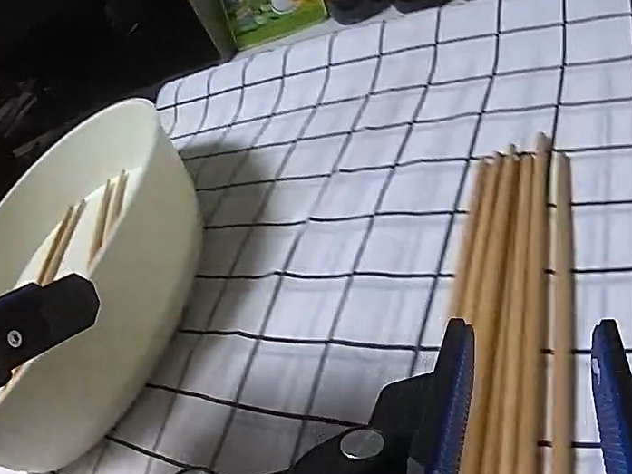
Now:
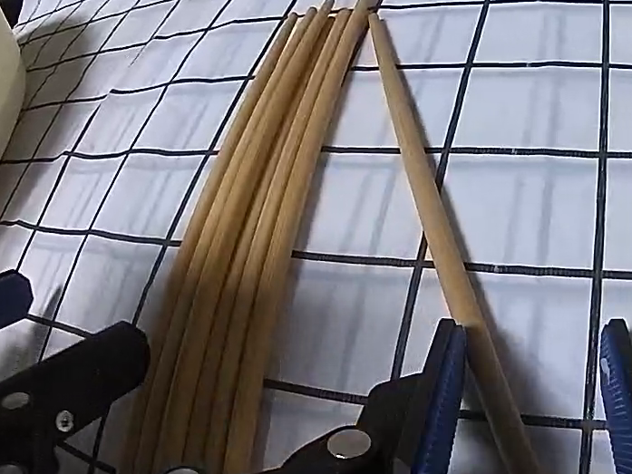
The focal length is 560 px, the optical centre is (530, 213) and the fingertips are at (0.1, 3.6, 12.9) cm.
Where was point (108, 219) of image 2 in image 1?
[348, 331]
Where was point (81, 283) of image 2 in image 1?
[331, 383]
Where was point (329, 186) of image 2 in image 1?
[551, 301]
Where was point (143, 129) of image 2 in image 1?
[361, 254]
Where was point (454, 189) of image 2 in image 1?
out of view
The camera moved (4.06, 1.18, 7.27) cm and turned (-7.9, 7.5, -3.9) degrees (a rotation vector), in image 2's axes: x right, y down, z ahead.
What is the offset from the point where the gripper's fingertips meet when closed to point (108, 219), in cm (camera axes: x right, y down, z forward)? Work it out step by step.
Same point in image 1: (348, 331)
Lens distortion: too large to triangulate
Estimated depth ≈ 17.0 cm
Right of the camera ≈ -16.2 cm
Down from the camera ≈ 0.2 cm
Offset = (right, down, depth) - fingertips = (-16.2, 0.2, 17.0) - (0.1, 3.6, 12.9) = (-16.3, -3.4, 4.1) cm
Would the fingertips close on that exact spot? no
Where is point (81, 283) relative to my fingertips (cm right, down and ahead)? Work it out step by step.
Same point in image 1: (331, 383)
Lens distortion: too large to triangulate
Estimated depth ≈ 15.5 cm
Right of the camera ≈ -16.5 cm
Down from the camera ≈ 2.6 cm
Offset = (right, down, depth) - fingertips = (-16.5, 2.6, 15.5) - (0.1, 3.6, 12.9) = (-16.6, -1.0, 2.6) cm
Would the fingertips close on that exact spot? no
